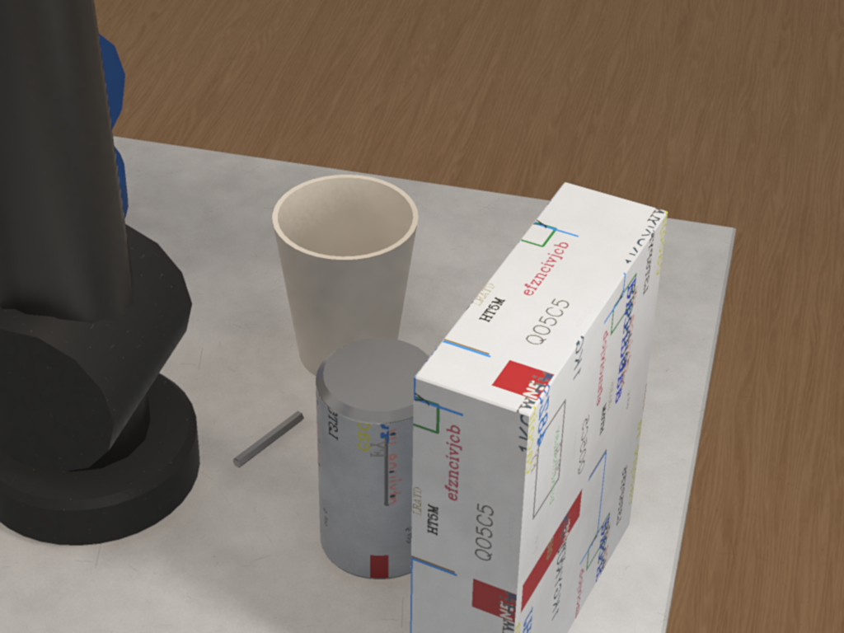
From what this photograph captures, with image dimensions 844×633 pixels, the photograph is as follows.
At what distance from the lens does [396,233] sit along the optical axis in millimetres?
1095

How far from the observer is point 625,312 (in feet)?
2.823

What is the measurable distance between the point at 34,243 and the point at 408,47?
199.7 centimetres

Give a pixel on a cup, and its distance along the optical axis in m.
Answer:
(344, 284), 1.042 m

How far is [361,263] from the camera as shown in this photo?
3.386ft

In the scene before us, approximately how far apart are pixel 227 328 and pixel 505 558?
377 millimetres

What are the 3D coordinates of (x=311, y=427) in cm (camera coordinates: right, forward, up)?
(-6.5, 107.2, -6.6)

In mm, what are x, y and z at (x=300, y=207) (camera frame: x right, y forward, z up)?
(-73, 1089, 66)

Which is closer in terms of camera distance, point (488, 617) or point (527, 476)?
point (527, 476)

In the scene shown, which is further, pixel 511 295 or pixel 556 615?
pixel 556 615

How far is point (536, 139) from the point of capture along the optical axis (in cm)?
264.4

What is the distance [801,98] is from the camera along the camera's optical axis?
2.743 m

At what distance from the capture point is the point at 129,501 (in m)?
0.980

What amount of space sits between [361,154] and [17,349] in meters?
1.711

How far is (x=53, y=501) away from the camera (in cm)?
97.2

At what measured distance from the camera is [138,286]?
0.965 metres

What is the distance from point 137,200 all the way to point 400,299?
0.859 feet
